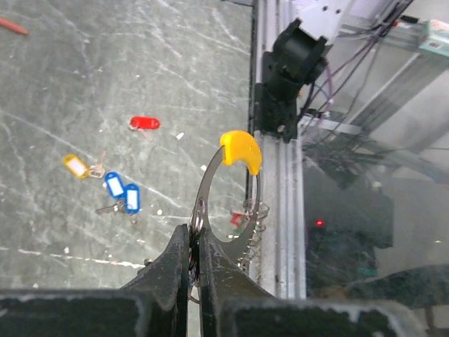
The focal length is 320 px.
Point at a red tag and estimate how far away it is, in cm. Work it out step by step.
Pixel: (140, 123)
Edges: (130, 121), (159, 124)
Apparent size = sqrt((159 - 130)^2 + (124 - 121)^2) = 29 px
True size ≈ 4.9 cm
Distance = focal length * true size / apparent size = 320 * 4.9 / 29 = 54.1 cm
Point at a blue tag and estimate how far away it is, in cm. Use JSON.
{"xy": [115, 185], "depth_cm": 48.5}
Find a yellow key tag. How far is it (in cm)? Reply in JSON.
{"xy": [73, 163], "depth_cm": 48.9}
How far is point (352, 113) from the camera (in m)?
0.648
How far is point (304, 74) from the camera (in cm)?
49.3
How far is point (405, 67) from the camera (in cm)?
73.6
